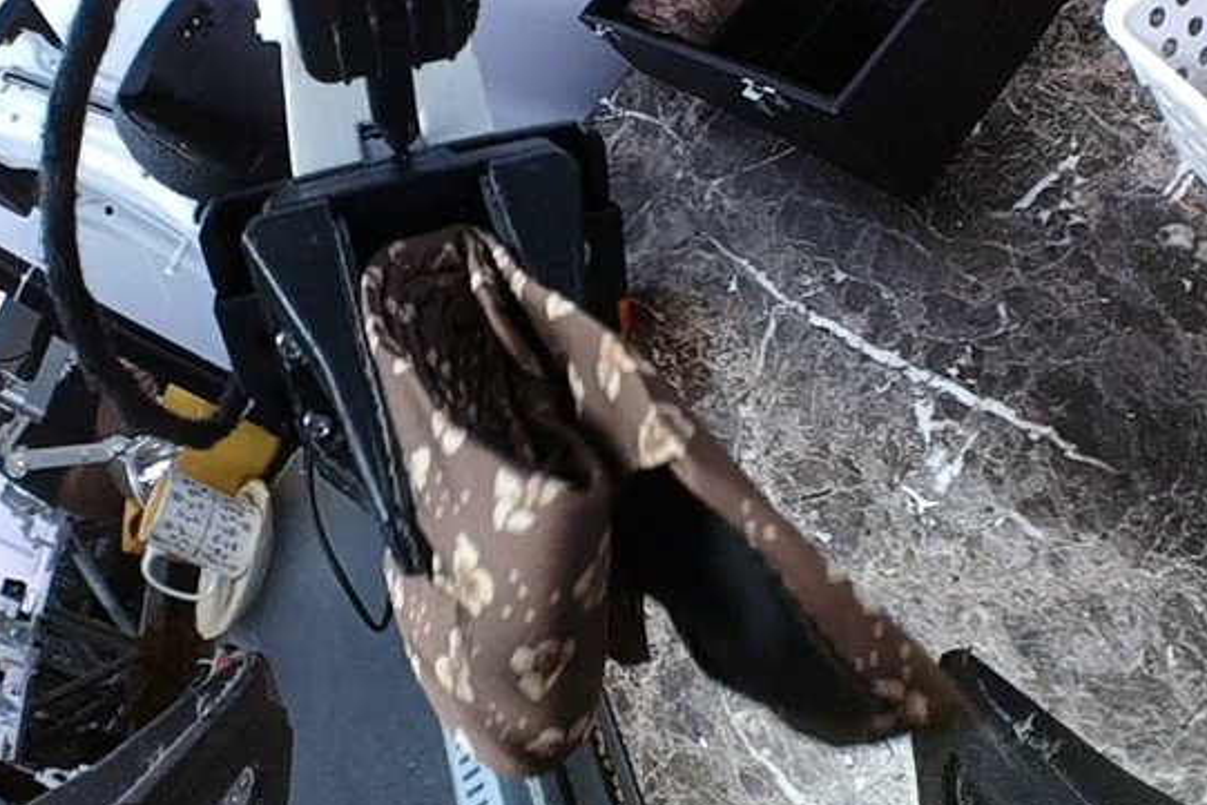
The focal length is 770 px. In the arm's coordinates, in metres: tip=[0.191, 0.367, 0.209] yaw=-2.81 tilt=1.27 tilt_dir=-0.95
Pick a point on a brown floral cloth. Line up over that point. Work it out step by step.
Brown floral cloth: at (572, 491)
Spot straight below the gripper: (601, 707)
Gap right in the image ≈ 0.019 m, after correcting for the viewing angle (in raw pixels, the point is left of the landing spot)
Gap up in the image ≈ 0.017 m
Image right, in the arm's axes = (cos(yaw), sin(yaw)) = (cos(-2.81), sin(-2.81)) = (-0.946, -0.326)
Image up, in the arm's axes = (-sin(yaw), cos(yaw)) = (0.326, -0.946)
Move = gap right * image right + gap up * image up = 0.019 * (-0.946, -0.326) + 0.017 * (0.326, -0.946) = (-0.012, -0.022) m
New position = tip + move = (0.191, 0.367) + (-0.012, -0.022) = (0.179, 0.345) m
Length of the move = sqrt((-0.012)^2 + (-0.022)^2) = 0.025 m
Already lined up (within 0.02 m)? 0.025 >= 0.02, so no
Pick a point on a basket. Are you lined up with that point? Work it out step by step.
Basket: at (1179, 12)
Spot straight below the gripper: (601, 707)
Gap right in the image ≈ 0.167 m
Gap up in the image ≈ 0.199 m
Image right, in the arm's axes = (cos(yaw), sin(yaw)) = (cos(-2.81), sin(-2.81)) = (-0.946, -0.326)
Image up, in the arm's axes = (-sin(yaw), cos(yaw)) = (0.326, -0.946)
Move = gap right * image right + gap up * image up = 0.167 * (-0.946, -0.326) + 0.199 * (0.326, -0.946) = (-0.093, -0.243) m
New position = tip + move = (0.191, 0.367) + (-0.093, -0.243) = (0.098, 0.124) m
Length of the move = sqrt((-0.093)^2 + (-0.243)^2) = 0.260 m
Lined up (within 0.02 m)? 0.260 >= 0.02, so no
